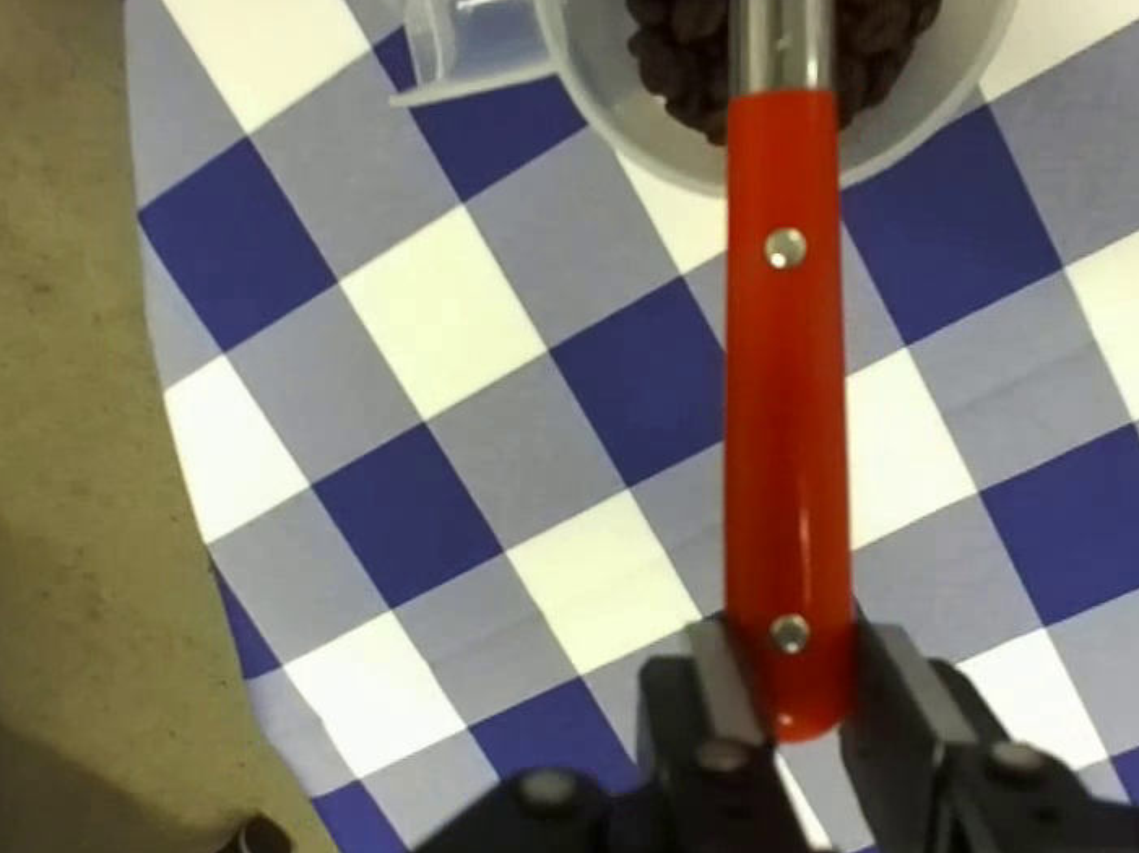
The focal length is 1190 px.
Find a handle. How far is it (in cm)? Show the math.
Position in the image: (785, 361)
Opposite edges: (772, 92), (793, 740)
Apparent size = √((793 − 772)² + (740 − 92)²) = 648 px
Physical size ≈ 8.9 cm
Depth = focal length × physical size ÷ apparent size = 1190 × 8.9 ÷ 648 = 16.3 cm
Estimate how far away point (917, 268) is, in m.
0.298
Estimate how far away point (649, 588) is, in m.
0.341
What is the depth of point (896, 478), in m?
0.317
